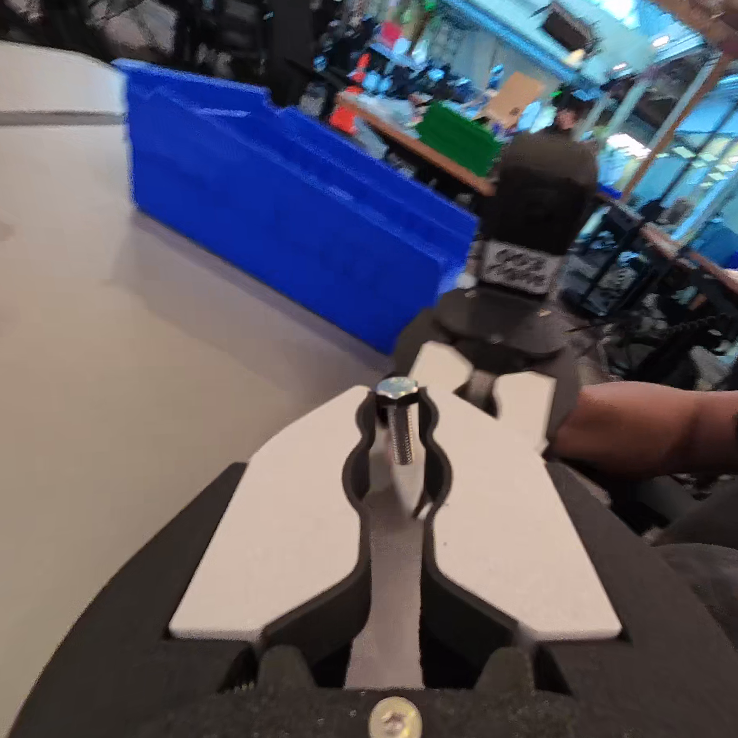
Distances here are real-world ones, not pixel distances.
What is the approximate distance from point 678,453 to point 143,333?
44.6 cm

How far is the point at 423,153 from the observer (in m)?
1.636

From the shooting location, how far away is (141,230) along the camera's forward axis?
0.399 m

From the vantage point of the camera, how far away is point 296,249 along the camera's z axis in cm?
38.3

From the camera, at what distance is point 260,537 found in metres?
0.075

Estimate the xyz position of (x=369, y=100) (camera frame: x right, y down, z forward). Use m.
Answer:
(0.012, -1.038, 1.883)

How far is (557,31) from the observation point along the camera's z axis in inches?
89.08

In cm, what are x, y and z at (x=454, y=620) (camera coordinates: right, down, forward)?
(1.4, 4.1, 6.5)

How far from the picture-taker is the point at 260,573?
0.068m

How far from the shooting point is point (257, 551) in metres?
0.073

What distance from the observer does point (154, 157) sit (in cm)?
39.0

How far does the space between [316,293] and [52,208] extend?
0.204 metres

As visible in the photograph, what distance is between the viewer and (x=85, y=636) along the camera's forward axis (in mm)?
61

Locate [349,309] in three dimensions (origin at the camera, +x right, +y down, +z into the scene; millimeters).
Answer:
(-16, -48, 394)

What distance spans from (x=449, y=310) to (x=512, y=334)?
0.036 meters
